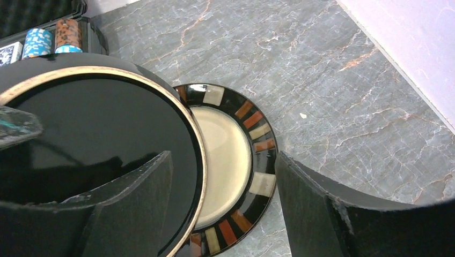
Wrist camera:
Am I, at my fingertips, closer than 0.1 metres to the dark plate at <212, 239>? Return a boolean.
false

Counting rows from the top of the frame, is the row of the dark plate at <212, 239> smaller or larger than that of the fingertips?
larger

